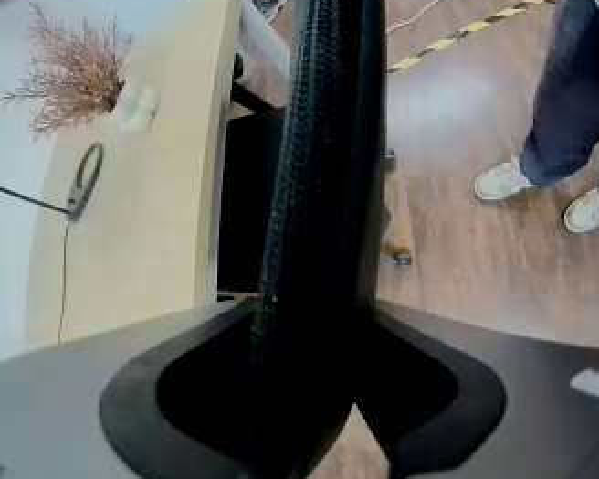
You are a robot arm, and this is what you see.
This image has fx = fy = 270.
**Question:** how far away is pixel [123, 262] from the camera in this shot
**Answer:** 43.8 centimeters

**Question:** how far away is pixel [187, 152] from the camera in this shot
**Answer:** 38.6 centimeters

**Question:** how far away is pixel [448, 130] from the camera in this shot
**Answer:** 85.6 centimeters

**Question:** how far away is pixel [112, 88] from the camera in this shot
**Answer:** 36.9 centimeters

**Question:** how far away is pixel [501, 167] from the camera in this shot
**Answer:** 73.4 centimeters

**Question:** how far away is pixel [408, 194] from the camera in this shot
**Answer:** 91.8 centimeters

